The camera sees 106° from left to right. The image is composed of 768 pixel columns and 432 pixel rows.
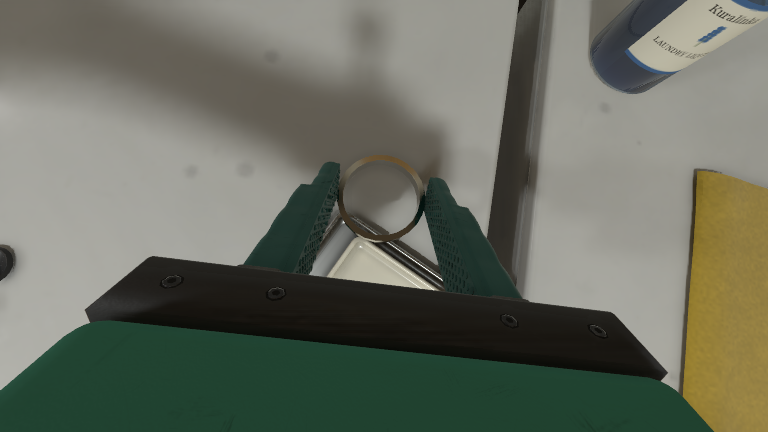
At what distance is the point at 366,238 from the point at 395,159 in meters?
0.06

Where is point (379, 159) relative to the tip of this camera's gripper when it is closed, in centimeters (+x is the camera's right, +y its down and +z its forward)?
(-0.3, -1.9, 0.3)

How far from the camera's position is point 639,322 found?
266 mm

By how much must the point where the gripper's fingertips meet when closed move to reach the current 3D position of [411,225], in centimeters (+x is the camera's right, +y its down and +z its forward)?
(2.0, 2.8, -0.4)

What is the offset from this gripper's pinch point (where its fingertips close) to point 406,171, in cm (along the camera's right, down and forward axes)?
(1.7, -1.1, 0.5)

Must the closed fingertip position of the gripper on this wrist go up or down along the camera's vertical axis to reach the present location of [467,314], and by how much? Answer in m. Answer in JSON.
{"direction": "down", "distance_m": 0.046}

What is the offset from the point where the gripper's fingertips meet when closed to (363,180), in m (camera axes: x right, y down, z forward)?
(-0.018, -0.011, 0.057)

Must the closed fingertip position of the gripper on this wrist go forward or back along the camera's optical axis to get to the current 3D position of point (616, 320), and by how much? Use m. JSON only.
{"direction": "back", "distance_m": 0.126}

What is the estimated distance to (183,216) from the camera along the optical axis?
0.24 metres

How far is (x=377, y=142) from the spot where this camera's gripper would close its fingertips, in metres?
0.08

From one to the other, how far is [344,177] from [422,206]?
0.191 feet

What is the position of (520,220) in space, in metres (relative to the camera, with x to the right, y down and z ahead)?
(0.138, 0.005, 0.297)

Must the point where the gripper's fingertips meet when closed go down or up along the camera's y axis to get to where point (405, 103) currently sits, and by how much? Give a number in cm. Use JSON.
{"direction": "up", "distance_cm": 8.7}

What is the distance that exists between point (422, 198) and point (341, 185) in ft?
0.19

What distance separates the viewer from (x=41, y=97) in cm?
24.9

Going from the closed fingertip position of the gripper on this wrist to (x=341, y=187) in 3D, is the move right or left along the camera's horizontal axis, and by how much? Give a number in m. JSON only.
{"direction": "left", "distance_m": 0.029}

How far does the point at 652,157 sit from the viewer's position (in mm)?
300

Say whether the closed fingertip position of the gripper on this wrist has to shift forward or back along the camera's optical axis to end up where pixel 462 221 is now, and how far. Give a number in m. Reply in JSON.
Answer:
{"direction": "back", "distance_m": 0.061}

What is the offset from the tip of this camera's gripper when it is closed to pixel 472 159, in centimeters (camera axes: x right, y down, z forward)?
(8.5, -3.2, 7.2)

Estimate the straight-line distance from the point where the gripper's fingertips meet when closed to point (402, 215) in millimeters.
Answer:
61
